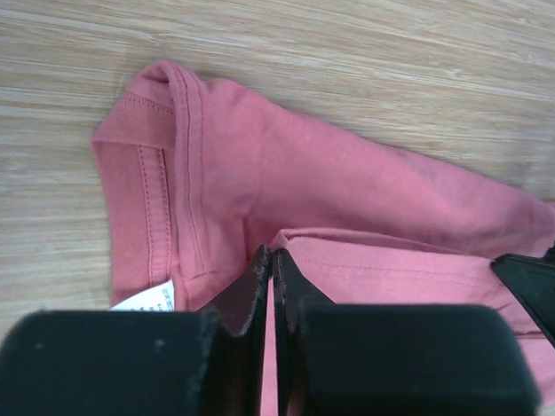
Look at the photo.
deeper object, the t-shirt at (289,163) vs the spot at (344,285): The spot at (344,285)
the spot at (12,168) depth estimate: 15 centimetres
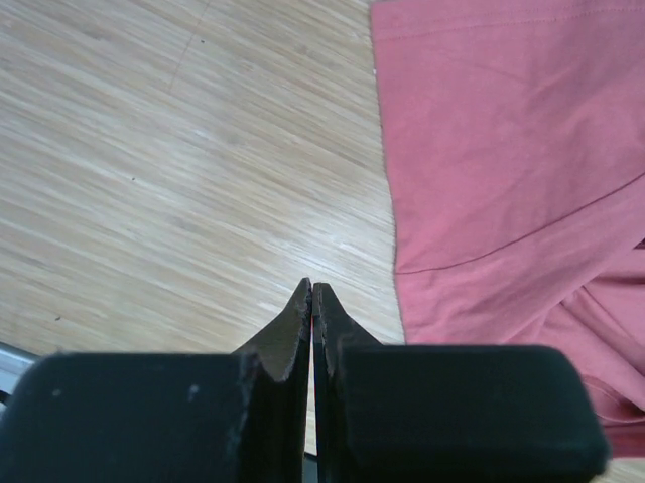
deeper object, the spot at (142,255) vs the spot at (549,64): The spot at (142,255)
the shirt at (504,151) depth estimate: 26 centimetres
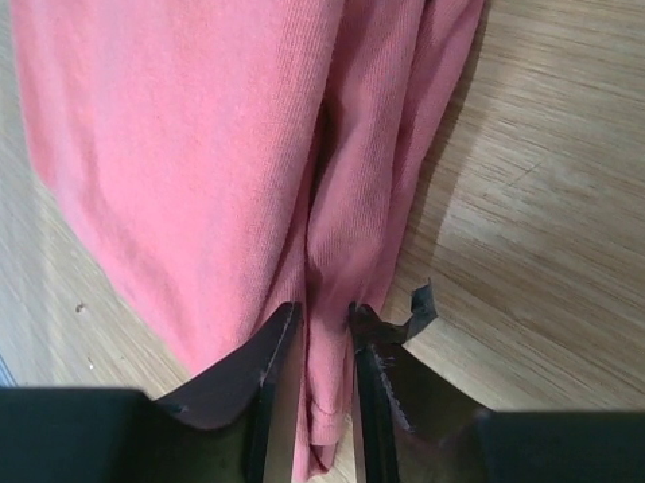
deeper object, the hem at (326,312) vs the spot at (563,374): The hem at (326,312)
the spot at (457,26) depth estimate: 12 centimetres
